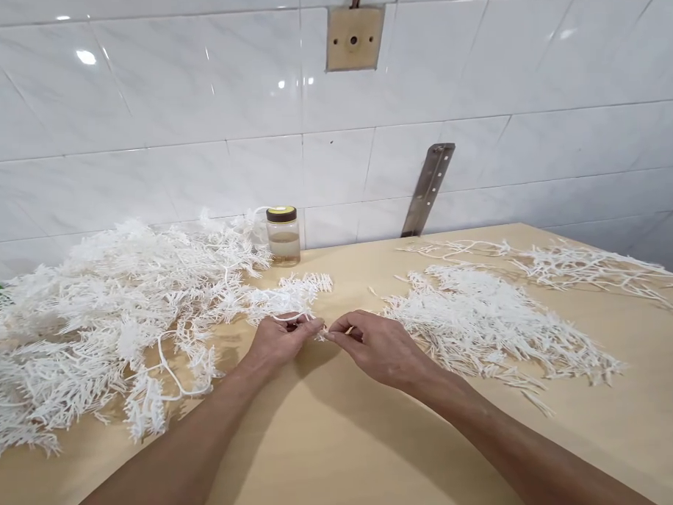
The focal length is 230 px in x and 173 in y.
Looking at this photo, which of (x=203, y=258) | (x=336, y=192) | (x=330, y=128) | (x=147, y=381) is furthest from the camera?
(x=336, y=192)

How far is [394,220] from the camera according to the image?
0.696m

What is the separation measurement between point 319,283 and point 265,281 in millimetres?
122

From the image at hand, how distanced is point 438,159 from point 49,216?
861 mm

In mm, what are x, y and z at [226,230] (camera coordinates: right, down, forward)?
(-239, -66, 473)

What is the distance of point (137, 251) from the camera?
1.016ft

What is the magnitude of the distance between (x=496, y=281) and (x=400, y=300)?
0.654 ft

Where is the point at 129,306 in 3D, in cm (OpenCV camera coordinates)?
(-30.3, 10.9, 27.8)

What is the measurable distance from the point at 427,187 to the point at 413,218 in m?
0.104

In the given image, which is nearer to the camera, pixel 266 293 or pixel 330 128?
pixel 266 293

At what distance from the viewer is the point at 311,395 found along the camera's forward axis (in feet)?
1.005

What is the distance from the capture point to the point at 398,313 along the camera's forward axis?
0.442 m

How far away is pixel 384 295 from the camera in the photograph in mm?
497

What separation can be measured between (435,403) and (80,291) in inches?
19.01

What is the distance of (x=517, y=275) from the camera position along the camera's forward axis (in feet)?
2.000

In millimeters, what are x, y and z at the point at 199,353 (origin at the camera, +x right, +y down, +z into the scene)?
(-189, 190, 286)

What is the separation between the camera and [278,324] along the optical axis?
12.73 inches

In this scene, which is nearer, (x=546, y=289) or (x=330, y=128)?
(x=330, y=128)

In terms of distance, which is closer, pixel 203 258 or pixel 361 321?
pixel 361 321

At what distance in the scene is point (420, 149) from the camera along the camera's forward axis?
0.576 m

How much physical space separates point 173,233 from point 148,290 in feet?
0.604

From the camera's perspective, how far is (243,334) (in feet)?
1.233

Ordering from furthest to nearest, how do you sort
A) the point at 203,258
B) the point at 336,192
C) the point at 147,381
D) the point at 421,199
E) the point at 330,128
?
the point at 421,199 → the point at 336,192 → the point at 330,128 → the point at 203,258 → the point at 147,381
